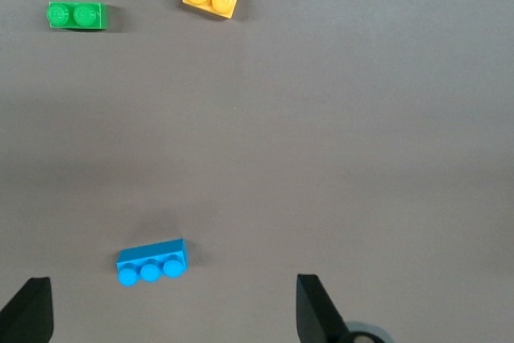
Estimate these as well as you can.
Prompt: Determine the displacement, expressed in the gripper frame, that brings the fingertips to the green two-stud brick located at 78,16.
Response: left: 136mm, up: 163mm, forward: 334mm

Prompt: lateral offset of the blue three-stud brick located at 151,262 from the gripper fingers?
Response: left: 60mm

Prompt: Robot, how far forward along the gripper's axis is the blue three-stud brick located at 151,262 from your fingertips?
Response: 388mm

